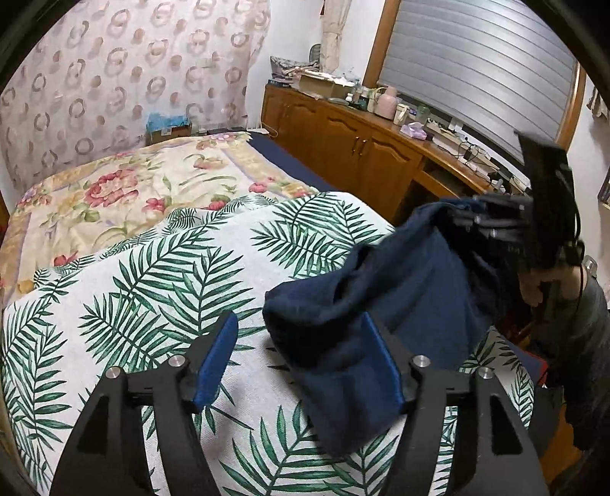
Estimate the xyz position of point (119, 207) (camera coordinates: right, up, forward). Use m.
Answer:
(-0.586, 0.162, 0.582)

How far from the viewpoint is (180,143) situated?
0.956m

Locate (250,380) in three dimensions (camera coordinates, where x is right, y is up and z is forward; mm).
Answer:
(-36, -88, 151)

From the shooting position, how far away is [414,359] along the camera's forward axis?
0.074m

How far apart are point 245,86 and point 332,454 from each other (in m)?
2.041

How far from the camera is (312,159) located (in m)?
1.513

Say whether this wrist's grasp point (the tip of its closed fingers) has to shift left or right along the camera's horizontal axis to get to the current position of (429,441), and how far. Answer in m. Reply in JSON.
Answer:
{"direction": "right", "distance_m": 0.035}

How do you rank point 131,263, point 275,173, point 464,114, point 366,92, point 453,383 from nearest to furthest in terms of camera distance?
point 453,383 → point 131,263 → point 275,173 → point 464,114 → point 366,92

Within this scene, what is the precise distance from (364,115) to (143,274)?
4.589 ft

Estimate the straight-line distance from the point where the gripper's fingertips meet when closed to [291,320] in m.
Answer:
0.010

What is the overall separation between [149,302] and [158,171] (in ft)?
2.679

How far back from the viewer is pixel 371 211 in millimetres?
333

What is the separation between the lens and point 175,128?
4.035ft

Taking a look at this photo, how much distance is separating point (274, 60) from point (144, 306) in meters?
2.038

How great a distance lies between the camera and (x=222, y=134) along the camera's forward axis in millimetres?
1074

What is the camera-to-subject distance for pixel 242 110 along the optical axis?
1590 mm

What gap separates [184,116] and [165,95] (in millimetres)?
240

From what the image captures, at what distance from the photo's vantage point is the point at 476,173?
985 mm

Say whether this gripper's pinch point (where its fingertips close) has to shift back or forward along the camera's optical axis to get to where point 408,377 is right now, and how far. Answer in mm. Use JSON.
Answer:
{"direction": "back", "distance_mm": 62}

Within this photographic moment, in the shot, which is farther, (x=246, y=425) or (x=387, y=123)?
(x=387, y=123)

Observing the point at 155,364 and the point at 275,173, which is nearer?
the point at 155,364

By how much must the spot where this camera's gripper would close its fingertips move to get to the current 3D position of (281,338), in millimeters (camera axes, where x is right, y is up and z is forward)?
(-12, -19, 19)

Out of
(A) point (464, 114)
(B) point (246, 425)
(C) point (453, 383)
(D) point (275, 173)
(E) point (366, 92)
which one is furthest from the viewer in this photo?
(E) point (366, 92)

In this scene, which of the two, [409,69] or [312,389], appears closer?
[312,389]

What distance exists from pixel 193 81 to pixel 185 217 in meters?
1.431

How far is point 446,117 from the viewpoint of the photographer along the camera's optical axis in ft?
3.599

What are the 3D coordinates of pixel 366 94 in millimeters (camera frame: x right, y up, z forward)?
(455, 1136, 1313)
